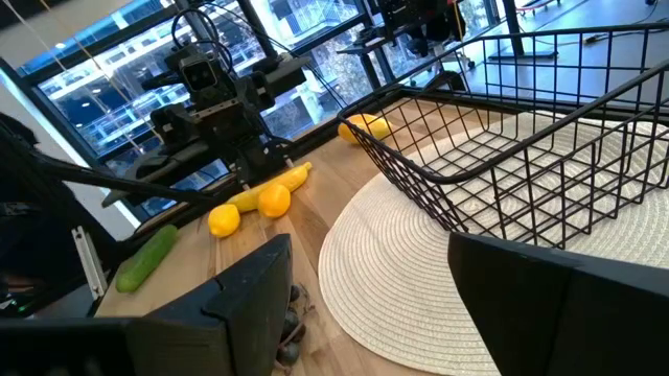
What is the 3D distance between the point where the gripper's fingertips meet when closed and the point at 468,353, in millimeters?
170

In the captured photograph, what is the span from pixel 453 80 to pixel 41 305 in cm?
96.3

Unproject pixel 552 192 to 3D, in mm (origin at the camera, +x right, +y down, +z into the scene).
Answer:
(203, 3, 323)

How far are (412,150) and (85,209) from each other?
0.643m

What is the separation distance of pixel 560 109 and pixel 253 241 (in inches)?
18.29

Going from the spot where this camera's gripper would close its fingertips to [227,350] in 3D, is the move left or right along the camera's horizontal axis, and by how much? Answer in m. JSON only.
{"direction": "left", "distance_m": 0.030}

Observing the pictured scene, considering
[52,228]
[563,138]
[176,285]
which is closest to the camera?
[563,138]

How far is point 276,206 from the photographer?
1.788ft

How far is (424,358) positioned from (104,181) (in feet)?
2.222

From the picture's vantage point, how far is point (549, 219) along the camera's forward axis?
29.6 centimetres

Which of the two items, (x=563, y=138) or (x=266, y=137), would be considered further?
(x=266, y=137)

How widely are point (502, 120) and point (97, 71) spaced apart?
11.864 ft

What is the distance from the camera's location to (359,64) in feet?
11.384

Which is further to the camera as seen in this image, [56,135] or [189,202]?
[56,135]

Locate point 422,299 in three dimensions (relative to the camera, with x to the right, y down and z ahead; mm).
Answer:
(69, 93, 284)

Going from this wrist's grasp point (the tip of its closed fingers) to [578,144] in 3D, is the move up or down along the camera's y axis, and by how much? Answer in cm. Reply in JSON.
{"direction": "up", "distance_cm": 6.7}

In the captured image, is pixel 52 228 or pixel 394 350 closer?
pixel 394 350

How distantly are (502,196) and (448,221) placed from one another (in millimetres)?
70

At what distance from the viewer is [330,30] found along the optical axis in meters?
3.366

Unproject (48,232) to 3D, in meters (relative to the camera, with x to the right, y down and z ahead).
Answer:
(-0.568, 0.084, 0.649)

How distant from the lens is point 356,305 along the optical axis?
0.312m

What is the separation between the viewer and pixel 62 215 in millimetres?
635

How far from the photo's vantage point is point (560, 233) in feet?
0.924

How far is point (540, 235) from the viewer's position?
289mm

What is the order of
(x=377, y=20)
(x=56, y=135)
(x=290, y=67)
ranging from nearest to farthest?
(x=290, y=67) < (x=377, y=20) < (x=56, y=135)

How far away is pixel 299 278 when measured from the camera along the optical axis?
39.0 centimetres

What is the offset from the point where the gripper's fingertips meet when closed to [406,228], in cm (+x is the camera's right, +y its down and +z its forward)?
(6.2, 2.5, 27.0)
